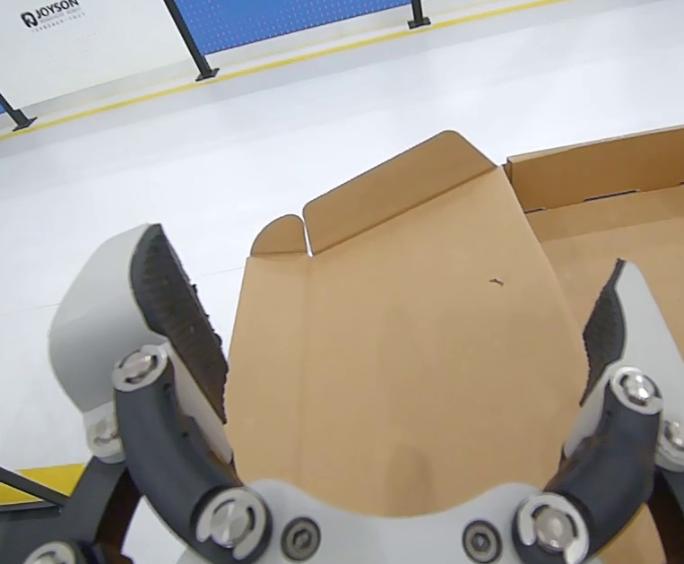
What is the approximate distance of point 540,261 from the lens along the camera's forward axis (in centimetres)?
28.7

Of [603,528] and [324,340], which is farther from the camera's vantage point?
[324,340]

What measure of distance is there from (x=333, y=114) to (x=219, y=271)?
1006 millimetres

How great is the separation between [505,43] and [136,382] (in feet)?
8.242

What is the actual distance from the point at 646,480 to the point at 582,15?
2.761 m

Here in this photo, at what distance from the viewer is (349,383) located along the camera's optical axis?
0.991ft

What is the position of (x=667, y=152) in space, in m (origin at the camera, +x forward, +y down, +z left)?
(0.351, -0.117, -0.299)

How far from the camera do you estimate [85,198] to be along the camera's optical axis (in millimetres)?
2111

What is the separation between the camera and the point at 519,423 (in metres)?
0.234

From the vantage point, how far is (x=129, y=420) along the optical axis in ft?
0.276

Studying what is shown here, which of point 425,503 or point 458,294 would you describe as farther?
point 458,294

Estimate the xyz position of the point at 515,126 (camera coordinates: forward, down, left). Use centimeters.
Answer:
(161.3, -61.9, -69.2)

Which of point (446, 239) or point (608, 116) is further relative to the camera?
point (608, 116)

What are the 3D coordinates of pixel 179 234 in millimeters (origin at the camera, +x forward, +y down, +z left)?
(1751, -189, 640)

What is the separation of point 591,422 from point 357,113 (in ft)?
6.876

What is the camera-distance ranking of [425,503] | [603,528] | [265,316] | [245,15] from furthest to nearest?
1. [245,15]
2. [265,316]
3. [425,503]
4. [603,528]

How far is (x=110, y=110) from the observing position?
9.011 ft

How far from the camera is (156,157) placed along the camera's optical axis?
221.5cm

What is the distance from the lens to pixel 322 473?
0.269m

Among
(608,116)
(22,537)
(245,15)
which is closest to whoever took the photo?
(22,537)

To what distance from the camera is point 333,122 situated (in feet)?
6.576

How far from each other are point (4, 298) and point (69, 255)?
0.894ft

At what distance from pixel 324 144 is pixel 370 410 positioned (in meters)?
1.765
